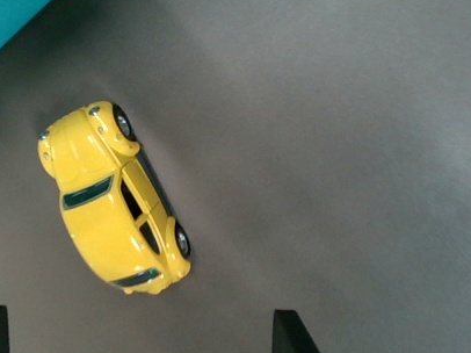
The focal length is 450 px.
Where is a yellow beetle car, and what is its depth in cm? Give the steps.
Location: (125, 231)
Opposite edges: (67, 114), (157, 292)
Apparent span = √((157 - 67)² + (292 - 114)²) = 199 px
Actual span ≈ 10.3 cm
Depth = focal length × actual span / apparent span = 450 × 10.3 / 199 = 23.3 cm
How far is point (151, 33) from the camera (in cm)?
21.6
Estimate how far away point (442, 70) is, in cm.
19.3
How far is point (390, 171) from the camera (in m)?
0.211
